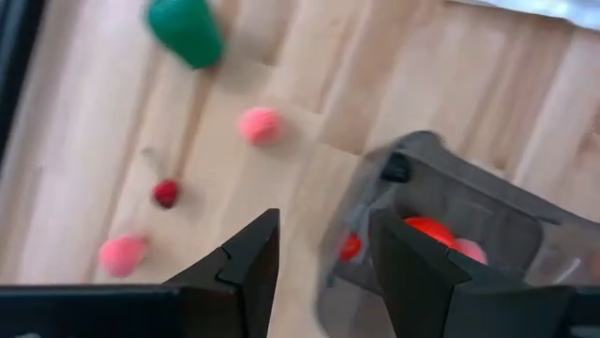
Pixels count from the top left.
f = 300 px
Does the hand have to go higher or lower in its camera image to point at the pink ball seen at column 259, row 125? Up, in the image.
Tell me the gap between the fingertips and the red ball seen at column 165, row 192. roughly 17.4 centimeters
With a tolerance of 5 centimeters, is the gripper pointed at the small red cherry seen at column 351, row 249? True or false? false
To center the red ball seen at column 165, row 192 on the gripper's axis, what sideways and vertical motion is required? It's 11.8 centimeters left and 4.1 centimeters down.
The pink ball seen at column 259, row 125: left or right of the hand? Left.
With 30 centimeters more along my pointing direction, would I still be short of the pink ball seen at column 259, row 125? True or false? false
